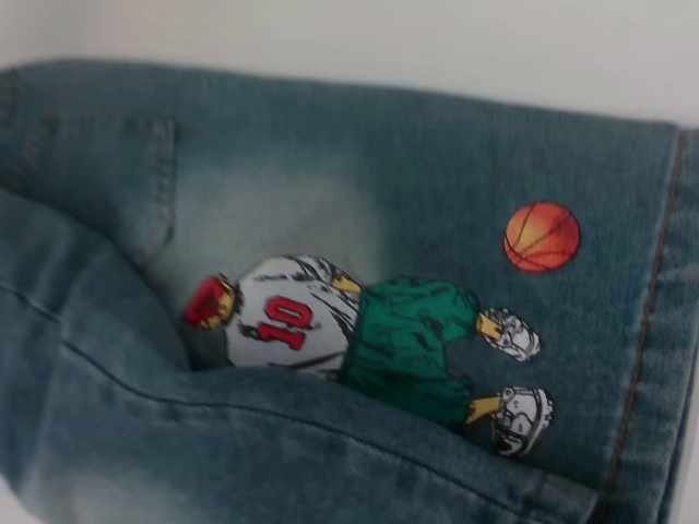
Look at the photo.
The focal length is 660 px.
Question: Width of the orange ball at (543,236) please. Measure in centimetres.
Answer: roughly 2.7 cm

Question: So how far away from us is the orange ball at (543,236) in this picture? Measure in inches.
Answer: Roughly 9.6 in.

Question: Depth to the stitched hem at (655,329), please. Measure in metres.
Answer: That's 0.219 m.

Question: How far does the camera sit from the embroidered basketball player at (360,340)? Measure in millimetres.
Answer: Looks like 269 mm.

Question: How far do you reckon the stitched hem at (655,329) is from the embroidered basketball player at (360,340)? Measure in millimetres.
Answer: They're about 109 mm apart.

